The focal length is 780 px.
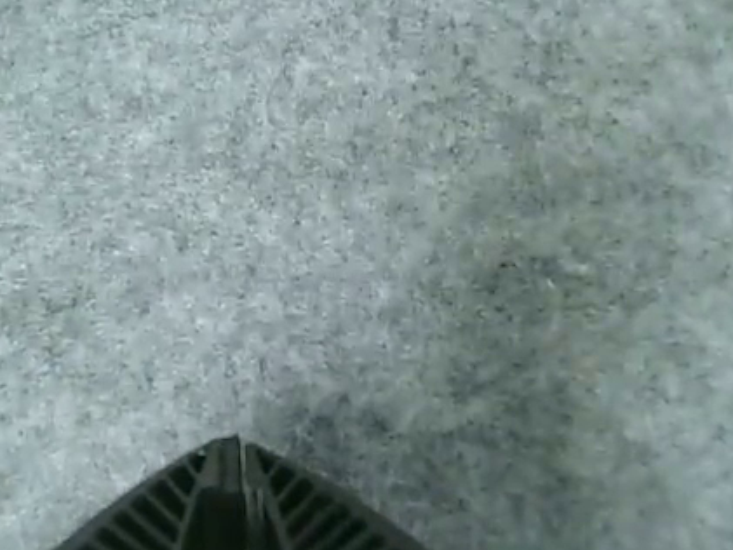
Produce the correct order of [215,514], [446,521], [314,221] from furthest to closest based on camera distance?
[314,221], [446,521], [215,514]

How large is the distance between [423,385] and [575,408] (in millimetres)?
31

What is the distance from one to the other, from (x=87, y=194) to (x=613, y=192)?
0.12m

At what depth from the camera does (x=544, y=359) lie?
0.549 ft

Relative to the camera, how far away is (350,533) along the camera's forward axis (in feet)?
0.34

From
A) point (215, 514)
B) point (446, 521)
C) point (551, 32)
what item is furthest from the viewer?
point (551, 32)

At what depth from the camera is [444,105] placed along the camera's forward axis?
7.35 inches

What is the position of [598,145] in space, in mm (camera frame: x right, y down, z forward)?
(51, -29, 185)

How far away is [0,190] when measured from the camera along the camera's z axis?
0.17 m

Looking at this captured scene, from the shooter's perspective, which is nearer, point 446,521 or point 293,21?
point 446,521

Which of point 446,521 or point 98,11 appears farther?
point 98,11

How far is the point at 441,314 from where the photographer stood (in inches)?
6.67

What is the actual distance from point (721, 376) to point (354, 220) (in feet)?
0.27

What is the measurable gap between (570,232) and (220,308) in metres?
0.08

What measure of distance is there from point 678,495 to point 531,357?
0.04m

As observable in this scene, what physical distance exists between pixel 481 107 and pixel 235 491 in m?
0.11

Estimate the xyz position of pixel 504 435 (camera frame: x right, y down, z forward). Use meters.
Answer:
(0.028, 0.033, 0.161)

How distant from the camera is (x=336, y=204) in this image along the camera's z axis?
0.580ft

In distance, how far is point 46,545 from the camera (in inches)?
5.78

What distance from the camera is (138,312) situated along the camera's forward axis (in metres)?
0.17

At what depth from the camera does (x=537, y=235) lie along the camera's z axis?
0.18 m

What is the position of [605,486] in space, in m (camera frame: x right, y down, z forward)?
(0.047, 0.042, 0.159)

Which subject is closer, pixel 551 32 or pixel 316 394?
pixel 316 394
